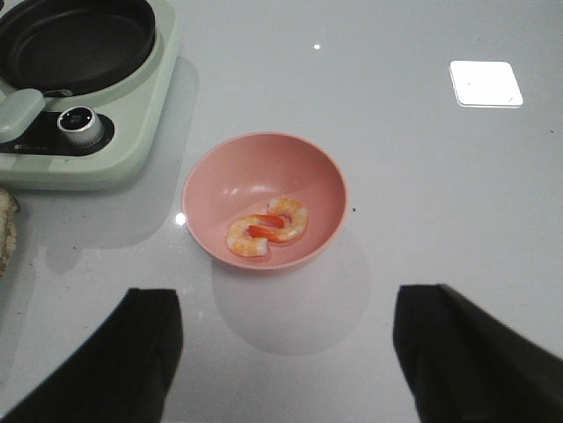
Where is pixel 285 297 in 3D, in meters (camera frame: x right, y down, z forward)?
(0.006, 0.082, 0.369)

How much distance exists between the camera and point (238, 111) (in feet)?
1.610

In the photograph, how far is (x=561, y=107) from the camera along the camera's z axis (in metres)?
0.488

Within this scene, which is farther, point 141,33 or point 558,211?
point 141,33

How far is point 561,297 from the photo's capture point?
367 millimetres

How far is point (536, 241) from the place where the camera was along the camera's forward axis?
1.300 ft

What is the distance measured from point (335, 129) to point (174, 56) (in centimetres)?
19.2

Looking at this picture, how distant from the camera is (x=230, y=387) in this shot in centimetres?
33.0

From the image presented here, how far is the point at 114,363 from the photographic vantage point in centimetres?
7.7

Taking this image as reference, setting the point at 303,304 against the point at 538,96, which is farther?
the point at 538,96

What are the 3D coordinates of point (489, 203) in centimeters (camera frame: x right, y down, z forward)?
(20.3, 0.2, 42.0)

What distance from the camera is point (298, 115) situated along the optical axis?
487mm

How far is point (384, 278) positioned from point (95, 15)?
424 millimetres

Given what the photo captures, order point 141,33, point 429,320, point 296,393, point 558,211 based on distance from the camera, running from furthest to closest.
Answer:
1. point 141,33
2. point 558,211
3. point 296,393
4. point 429,320

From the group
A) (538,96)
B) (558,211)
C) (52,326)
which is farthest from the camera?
(538,96)

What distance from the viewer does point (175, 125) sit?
1.568 feet

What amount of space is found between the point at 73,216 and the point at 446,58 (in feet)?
1.510

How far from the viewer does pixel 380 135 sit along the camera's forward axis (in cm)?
46.9

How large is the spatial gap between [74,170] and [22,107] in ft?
0.206

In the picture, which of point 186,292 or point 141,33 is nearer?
point 186,292

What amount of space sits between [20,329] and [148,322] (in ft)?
1.098

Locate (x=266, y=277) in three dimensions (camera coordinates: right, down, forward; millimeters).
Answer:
(-11, 66, 375)

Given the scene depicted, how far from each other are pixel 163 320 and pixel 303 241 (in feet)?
0.981
